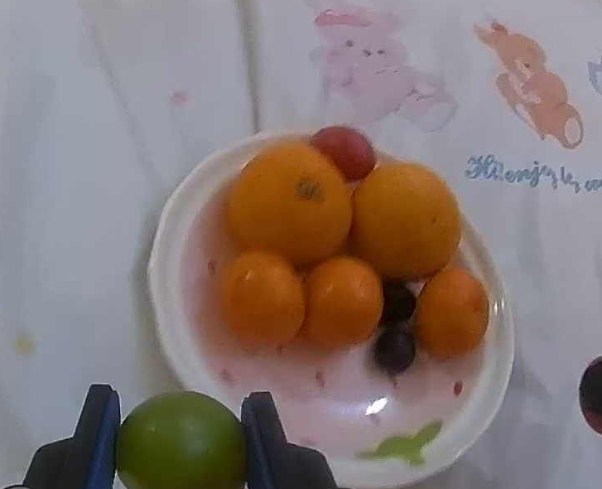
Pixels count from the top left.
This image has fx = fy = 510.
How much farther off is the spot at pixel (466, 194) than the spot at pixel (4, 127)? Answer in millimetres.
Answer:
From the camera, the spot at pixel (466, 194) is more distant than the spot at pixel (4, 127) by 103mm.
How far do you reckon the spot at pixel (174, 157) is from the spot at pixel (175, 205)? Answer in millimetres.
Answer:
Straight-line distance, the spot at pixel (174, 157) to the spot at pixel (175, 205): 41mm.
Compute the depth of the spot at pixel (175, 205) in camera coordinates. Answer in millimetres.
Answer:
Looking through the camera, the spot at pixel (175, 205) is about 243mm away.
The spot at pixel (163, 308) is how far from the camera? Answer in millimetres.
Answer:
The spot at pixel (163, 308) appears at a camera distance of 213mm.
Estimate how far from the lens the spot at pixel (343, 243) is. Answer in millimetres.
Answer:
The z-distance from the camera to the spot at pixel (343, 243) is 254mm.
